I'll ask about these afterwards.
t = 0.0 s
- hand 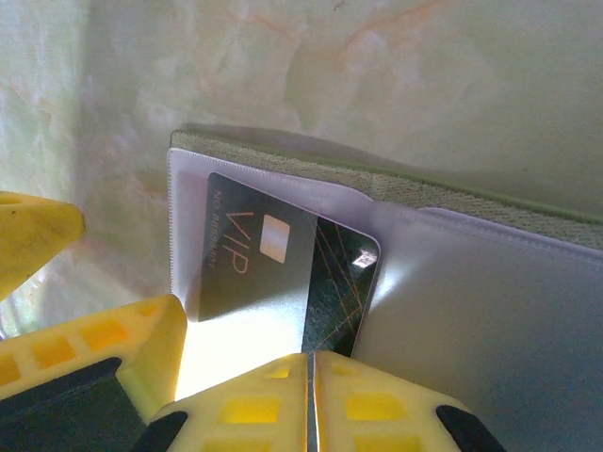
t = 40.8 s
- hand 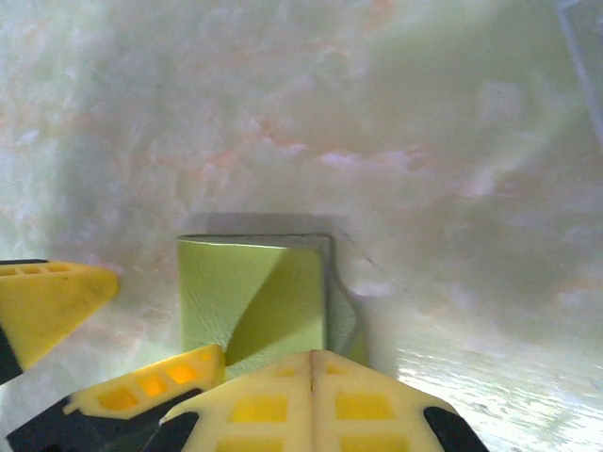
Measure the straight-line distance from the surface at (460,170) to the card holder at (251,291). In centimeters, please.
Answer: Between the surface at (460,170) and the card holder at (251,291), the distance is 9.2 cm.
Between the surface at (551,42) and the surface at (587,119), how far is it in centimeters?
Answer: In the real scene, the surface at (587,119) and the surface at (551,42) are separated by 2.6 cm, point to point.
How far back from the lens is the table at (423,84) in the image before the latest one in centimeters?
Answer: The camera is separated from the table at (423,84) in the image before the latest one by 7.6 cm.
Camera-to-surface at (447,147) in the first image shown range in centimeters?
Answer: Looking through the camera, the surface at (447,147) in the first image shown is about 7.6 cm away.
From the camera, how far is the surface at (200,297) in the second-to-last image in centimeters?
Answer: The camera is separated from the surface at (200,297) in the second-to-last image by 13.0 cm.
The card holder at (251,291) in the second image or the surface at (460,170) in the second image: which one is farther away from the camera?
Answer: Looking at the card holder at (251,291) in the second image and the surface at (460,170) in the second image, the one further back is the card holder at (251,291) in the second image.
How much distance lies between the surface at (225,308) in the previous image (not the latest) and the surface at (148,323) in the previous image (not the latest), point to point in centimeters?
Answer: The distance from the surface at (225,308) in the previous image (not the latest) to the surface at (148,323) in the previous image (not the latest) is 2.5 cm.
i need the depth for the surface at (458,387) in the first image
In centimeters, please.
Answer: The depth at the surface at (458,387) in the first image is 8.0 cm.
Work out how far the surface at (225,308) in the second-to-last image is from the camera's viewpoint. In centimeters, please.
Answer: Seen from the camera, the surface at (225,308) in the second-to-last image lies at a depth of 12.2 cm.
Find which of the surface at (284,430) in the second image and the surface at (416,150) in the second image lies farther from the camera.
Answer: Between the surface at (284,430) in the second image and the surface at (416,150) in the second image, the more distant from the lens is the surface at (416,150) in the second image.
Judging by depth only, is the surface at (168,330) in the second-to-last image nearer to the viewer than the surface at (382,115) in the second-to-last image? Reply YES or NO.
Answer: NO
